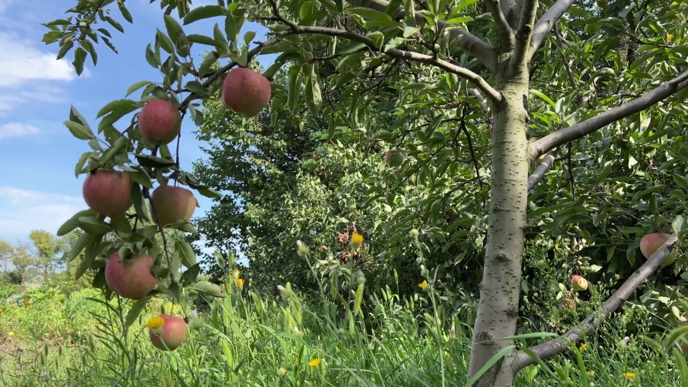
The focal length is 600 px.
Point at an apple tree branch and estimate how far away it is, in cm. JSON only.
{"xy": [601, 313], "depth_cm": 131.3}
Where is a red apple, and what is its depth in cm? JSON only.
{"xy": [130, 276], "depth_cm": 88.2}
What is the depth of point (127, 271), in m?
0.879
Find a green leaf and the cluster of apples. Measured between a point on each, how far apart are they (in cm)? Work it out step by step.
Green leaf: at (294, 87), depth ~ 116.7 cm
Cluster of apples: at (162, 198), depth ~ 90.4 cm
Difference across the image ~ 27.7 cm
Depth difference = 116.7 - 90.4 = 26.3 cm
Distance = sqrt(difference across the image**2 + depth difference**2) = sqrt(27.7**2 + 26.3**2) = 38.2 cm
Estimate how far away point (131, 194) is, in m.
0.868
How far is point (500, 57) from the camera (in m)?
1.381
